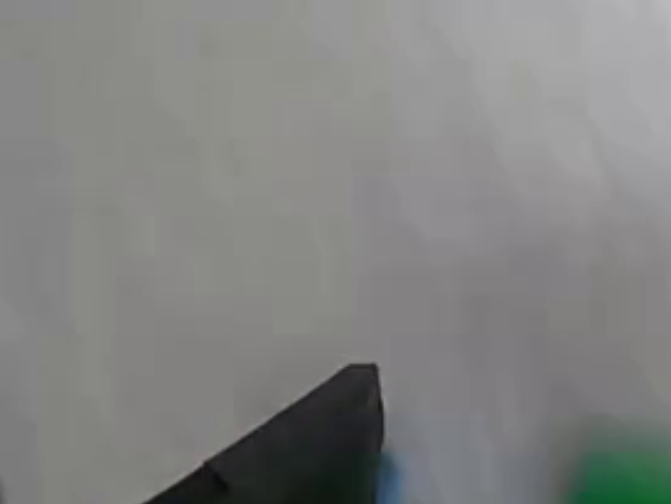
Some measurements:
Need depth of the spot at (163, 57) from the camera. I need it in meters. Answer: Measured from the camera, the spot at (163, 57) is 0.233 m away.
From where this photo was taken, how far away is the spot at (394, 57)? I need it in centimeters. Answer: The camera is separated from the spot at (394, 57) by 20.7 cm.
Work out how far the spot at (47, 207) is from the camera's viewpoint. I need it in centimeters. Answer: Looking through the camera, the spot at (47, 207) is about 25.0 cm away.
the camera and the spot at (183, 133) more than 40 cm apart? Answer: No
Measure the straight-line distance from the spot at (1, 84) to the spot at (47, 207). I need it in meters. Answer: From the spot at (1, 84) to the spot at (47, 207) it is 0.040 m.
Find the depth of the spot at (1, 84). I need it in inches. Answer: Seen from the camera, the spot at (1, 84) lies at a depth of 10.0 in.
